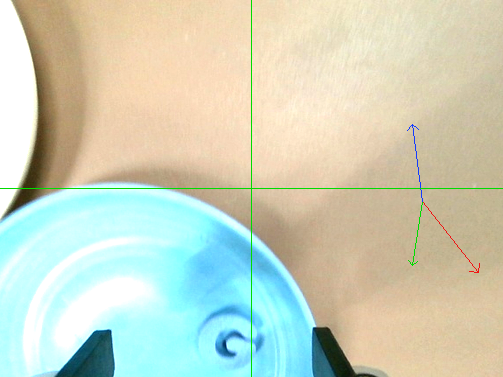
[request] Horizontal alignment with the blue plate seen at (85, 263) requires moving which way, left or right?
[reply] Left for the blue plate seen at (85, 263).
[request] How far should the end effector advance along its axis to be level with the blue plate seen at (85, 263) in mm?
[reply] It's 27 millimeters.
